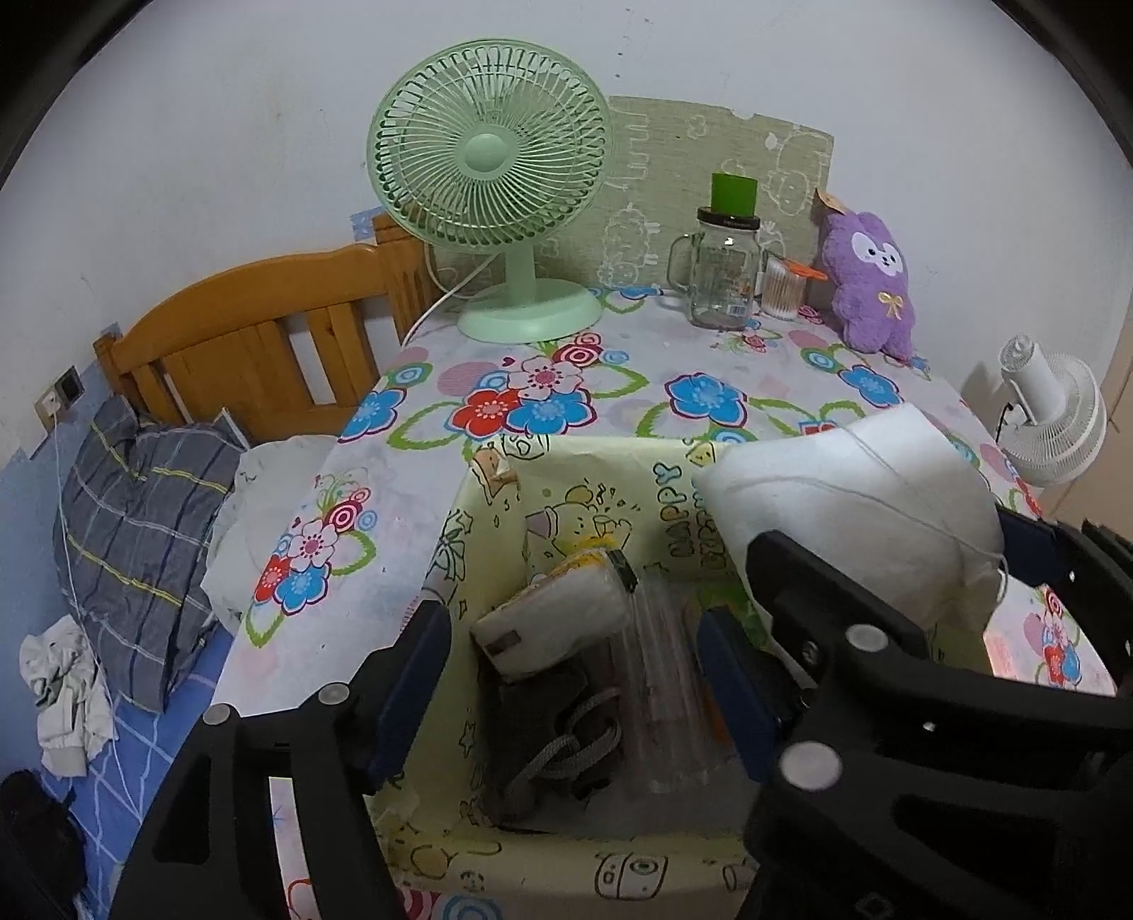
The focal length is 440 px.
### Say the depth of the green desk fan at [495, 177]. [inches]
11.2 inches, roughly.

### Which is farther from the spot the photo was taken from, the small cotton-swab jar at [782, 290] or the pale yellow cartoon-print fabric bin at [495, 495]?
It would be the small cotton-swab jar.

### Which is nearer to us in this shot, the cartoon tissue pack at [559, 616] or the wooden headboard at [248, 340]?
The cartoon tissue pack sits closer.

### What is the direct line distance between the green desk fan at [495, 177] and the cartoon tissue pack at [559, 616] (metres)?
It's about 0.340 metres.

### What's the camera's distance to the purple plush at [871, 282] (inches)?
16.1 inches.

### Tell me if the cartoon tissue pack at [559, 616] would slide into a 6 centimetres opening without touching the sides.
Yes.

